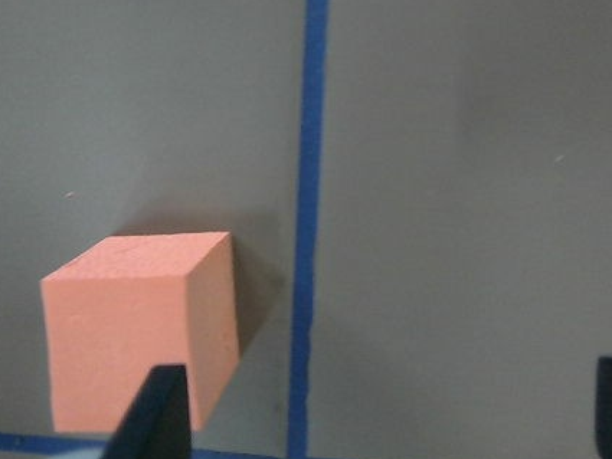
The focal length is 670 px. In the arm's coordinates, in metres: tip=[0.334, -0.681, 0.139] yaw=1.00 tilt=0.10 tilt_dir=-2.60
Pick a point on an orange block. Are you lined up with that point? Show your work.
Orange block: pixel (138, 304)
Going straight down, the gripper lands at: (395, 245)
Error right in the image ≈ -0.093 m
Error up in the image ≈ -0.007 m
Image right, in the arm's axes = (cos(yaw), sin(yaw)) = (cos(1.00), sin(1.00)) = (0.540, 0.841)
Image up, in the arm's axes = (-sin(yaw), cos(yaw)) = (-0.841, 0.540)
Move = error right · image right + error up · image up = -0.093 · (0.540, 0.841) + (-0.007) · (-0.841, 0.540) = (-0.044, -0.082) m
Target = tip + move = (0.334, -0.681) + (-0.044, -0.082) = (0.290, -0.763) m
Length of the move = √((-0.044)² + (-0.082)²) = 0.093 m
Lined up (within 0.02 m)? 0.093 ≥ 0.02, so no
